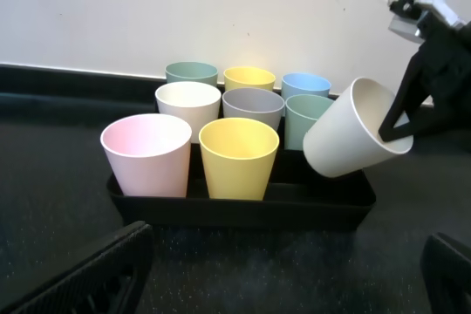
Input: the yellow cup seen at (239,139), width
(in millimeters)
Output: 66 mm
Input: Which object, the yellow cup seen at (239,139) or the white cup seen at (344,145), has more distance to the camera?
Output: the yellow cup
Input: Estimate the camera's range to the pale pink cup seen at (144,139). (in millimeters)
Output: 288 mm
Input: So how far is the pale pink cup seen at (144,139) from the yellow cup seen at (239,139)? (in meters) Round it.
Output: 0.10 m
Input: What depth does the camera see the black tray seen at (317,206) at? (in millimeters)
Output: 283 mm
